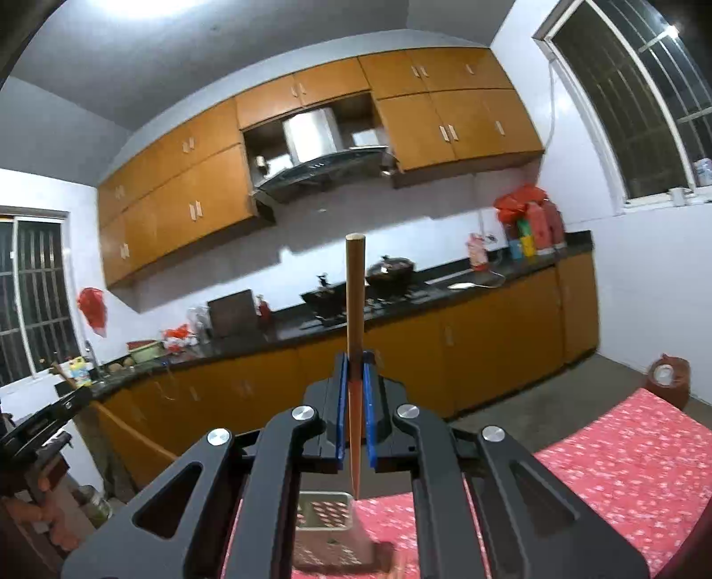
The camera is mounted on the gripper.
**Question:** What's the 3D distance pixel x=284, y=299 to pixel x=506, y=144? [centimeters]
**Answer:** 189.7 cm.

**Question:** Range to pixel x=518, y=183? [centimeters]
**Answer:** 179.4 cm.

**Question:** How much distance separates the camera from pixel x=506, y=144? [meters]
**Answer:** 1.431 m.

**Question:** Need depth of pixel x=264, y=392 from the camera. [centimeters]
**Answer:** 140.8 cm.

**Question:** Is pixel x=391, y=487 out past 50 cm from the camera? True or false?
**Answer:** True.

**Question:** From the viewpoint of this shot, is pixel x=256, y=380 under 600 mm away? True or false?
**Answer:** False.

